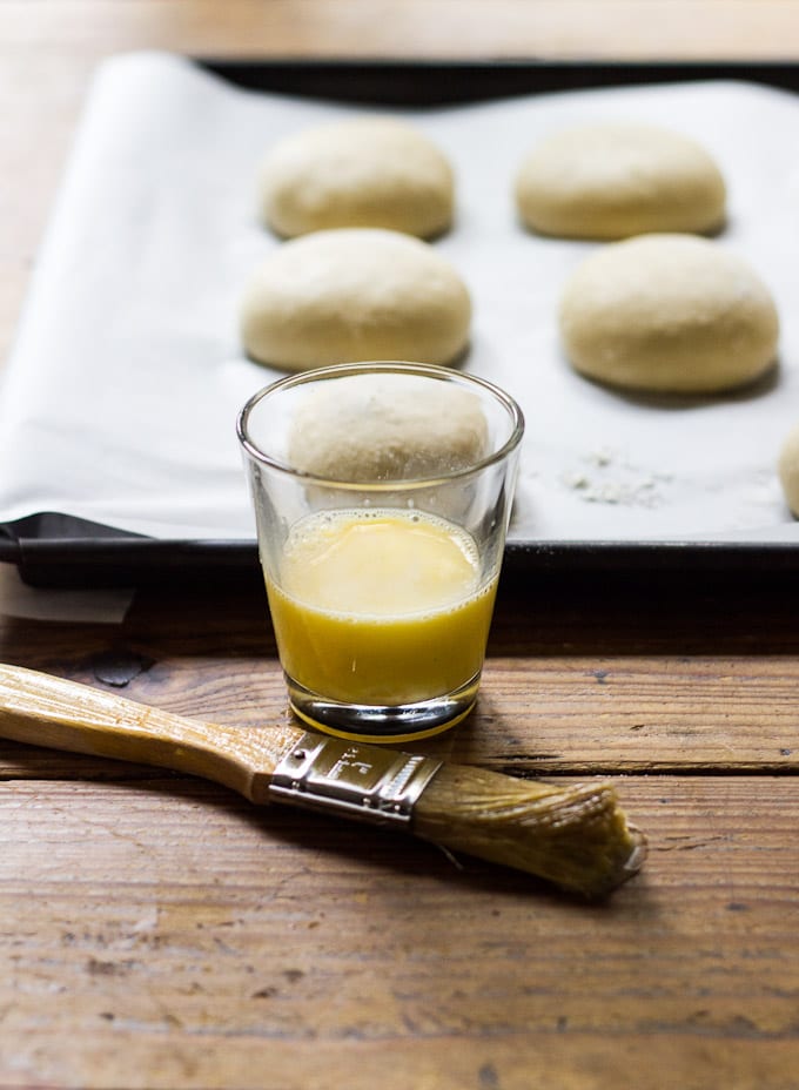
Judging by the image, how wide do you think the clear glass cup near (382, 539) is?
0.063 m

Estimate the actual length of the brush bristle near (534, 828).
0.054 m

narrower than 0.1 m, the yellow liquid near (380, 606)? Write 1 for yes and 0 for no.
1

Straight-line distance, the round bread roll near (354, 301) to the glass rim near (396, 369)?
0.214 m

What's the distance to the clear glass cup near (382, 539) from the camera position?
0.486 m

